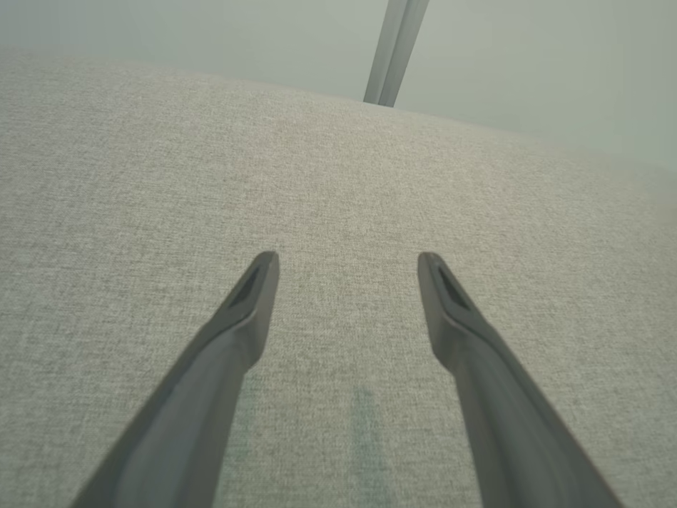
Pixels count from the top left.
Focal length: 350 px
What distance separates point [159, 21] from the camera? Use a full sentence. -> Looking through the camera, point [159, 21] is about 21.9 inches away.
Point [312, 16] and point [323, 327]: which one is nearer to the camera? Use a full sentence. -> Between point [312, 16] and point [323, 327], the one more in the foreground is point [323, 327].
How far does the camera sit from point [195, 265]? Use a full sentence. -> From where the picture was taken, point [195, 265] is about 6.6 inches away.
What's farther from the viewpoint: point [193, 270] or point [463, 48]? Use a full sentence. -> Of point [193, 270] and point [463, 48], the more remote from the camera is point [463, 48].
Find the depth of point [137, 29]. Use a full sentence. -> The camera's distance to point [137, 29] comes out to 22.2 inches.
